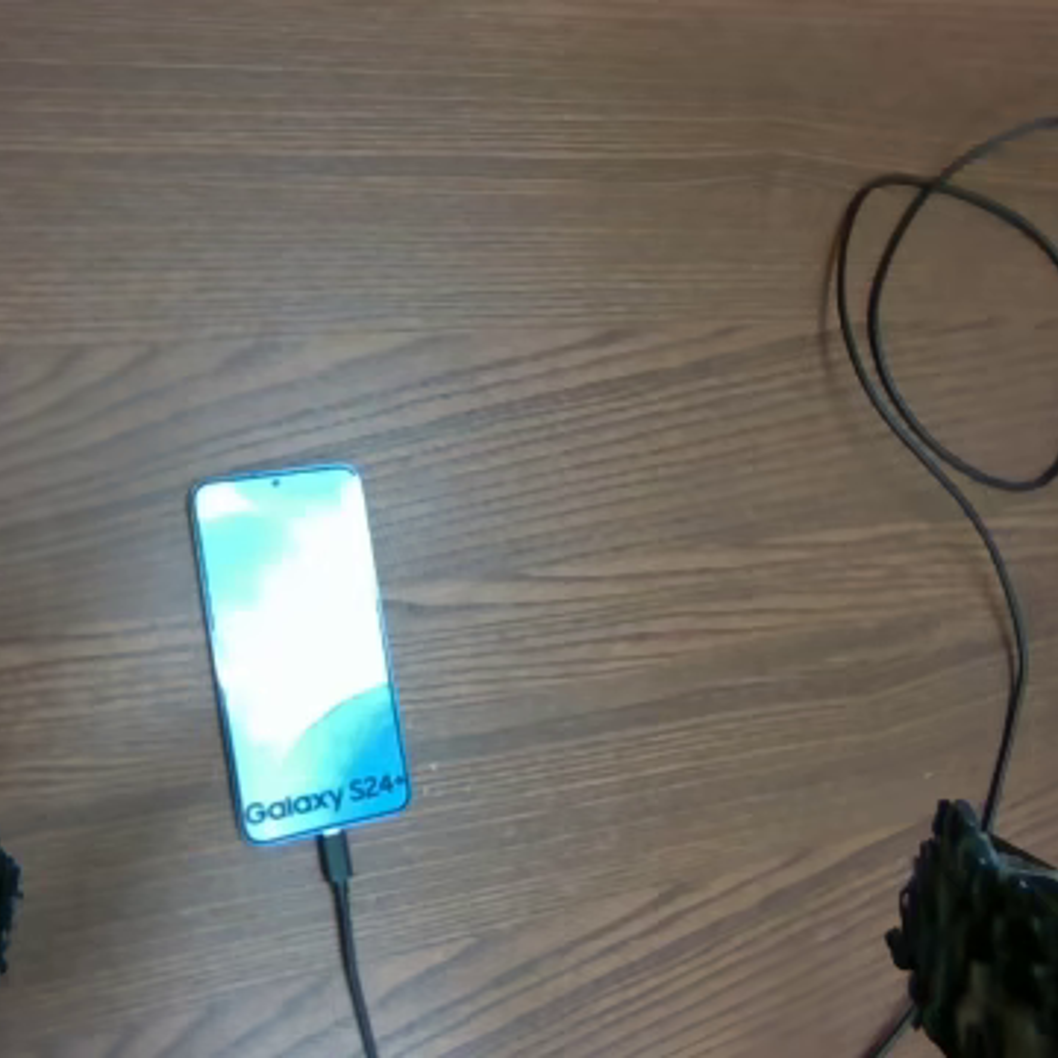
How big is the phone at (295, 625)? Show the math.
Real span ≈ 15.6 cm
Edge pixels: (272, 473), (326, 827)
Span in the image = sqrt((326 - 272)^2 + (827 - 473)^2) = 358 px
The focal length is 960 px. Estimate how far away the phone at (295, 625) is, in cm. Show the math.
Distance from the camera = focal length * real span / span in the image = 960 * 15.6 / 358 = 41.8 cm
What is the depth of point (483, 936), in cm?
43.8
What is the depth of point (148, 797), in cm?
40.0
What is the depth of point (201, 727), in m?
0.41
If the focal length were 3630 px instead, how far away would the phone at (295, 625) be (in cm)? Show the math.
Distance from the camera = focal length * real span / span in the image = 3630 * 15.6 / 358 = 158.2 cm
